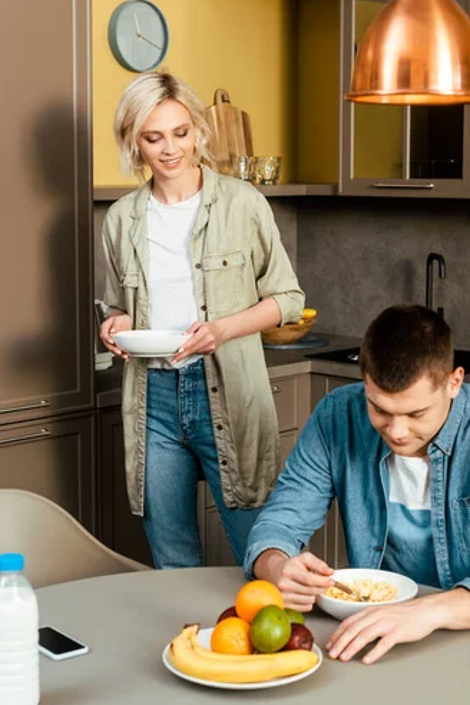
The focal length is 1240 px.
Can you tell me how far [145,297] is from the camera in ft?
10.0

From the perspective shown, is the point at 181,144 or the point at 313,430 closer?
the point at 313,430

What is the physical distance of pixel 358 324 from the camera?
4.78 meters

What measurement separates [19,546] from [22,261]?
104 cm

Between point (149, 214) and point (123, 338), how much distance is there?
1.27ft

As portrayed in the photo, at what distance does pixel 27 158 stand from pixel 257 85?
1567mm

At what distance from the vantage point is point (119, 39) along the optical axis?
4.17 metres

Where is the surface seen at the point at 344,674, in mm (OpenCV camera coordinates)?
(152, 444, 1720)

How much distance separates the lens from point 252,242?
3.10 m

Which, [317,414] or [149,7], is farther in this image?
[149,7]

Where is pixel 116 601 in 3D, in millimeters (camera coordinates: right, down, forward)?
(-193, 405, 2029)

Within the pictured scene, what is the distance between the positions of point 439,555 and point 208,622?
444 mm

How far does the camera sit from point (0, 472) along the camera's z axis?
3.41m

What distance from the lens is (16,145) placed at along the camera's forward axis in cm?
332

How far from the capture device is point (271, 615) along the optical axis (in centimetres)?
167

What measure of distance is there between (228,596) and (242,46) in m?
3.01

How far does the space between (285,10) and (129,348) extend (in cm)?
238

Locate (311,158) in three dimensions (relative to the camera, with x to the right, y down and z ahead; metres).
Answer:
(0.30, -0.77, 4.88)

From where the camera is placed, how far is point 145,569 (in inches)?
95.4

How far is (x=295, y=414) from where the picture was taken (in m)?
4.17

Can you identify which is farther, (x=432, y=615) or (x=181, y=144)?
(x=181, y=144)

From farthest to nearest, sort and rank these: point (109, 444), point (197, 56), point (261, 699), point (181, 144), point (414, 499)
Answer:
point (197, 56) → point (109, 444) → point (181, 144) → point (414, 499) → point (261, 699)

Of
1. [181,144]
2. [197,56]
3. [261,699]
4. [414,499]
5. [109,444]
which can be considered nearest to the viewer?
[261,699]
